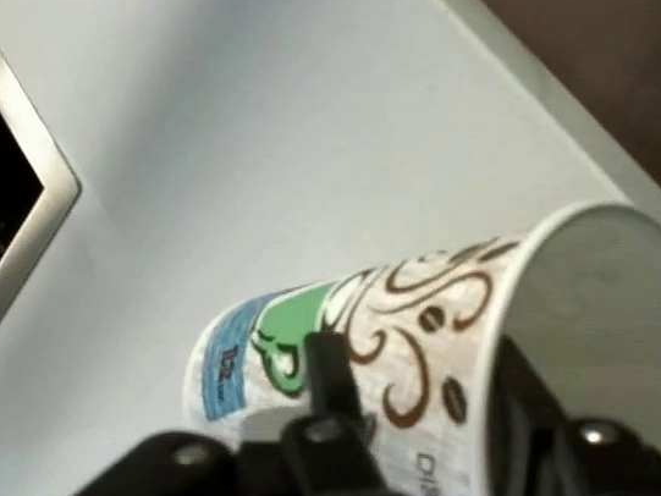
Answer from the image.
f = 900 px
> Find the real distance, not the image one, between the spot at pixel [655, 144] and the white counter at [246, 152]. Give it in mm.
861
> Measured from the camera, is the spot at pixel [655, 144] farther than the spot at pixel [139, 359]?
yes
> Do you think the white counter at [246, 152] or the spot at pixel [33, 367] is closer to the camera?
white counter at [246, 152]
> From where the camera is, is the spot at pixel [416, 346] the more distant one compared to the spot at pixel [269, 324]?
no
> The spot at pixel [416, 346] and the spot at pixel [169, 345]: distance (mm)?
180
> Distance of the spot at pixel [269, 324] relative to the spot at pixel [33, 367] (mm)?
209
